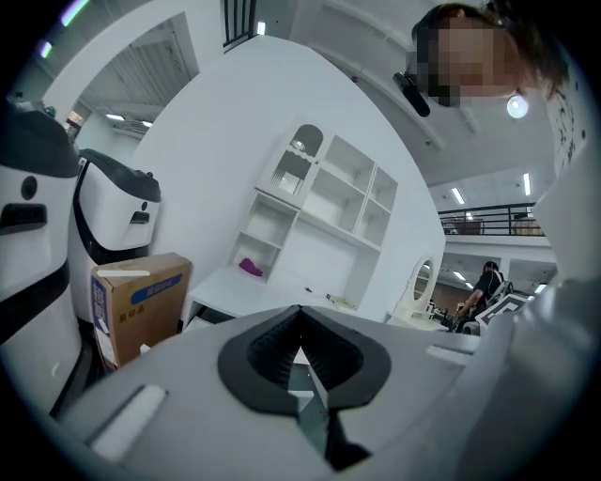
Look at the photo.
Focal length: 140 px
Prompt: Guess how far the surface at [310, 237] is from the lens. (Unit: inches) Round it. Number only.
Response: 44

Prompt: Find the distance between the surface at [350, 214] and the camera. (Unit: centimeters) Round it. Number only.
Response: 105

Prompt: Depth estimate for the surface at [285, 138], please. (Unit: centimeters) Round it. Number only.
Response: 79

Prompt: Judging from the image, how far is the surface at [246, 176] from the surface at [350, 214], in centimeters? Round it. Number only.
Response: 85

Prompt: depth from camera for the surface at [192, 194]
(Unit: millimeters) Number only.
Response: 891

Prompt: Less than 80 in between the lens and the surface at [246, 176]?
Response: Yep

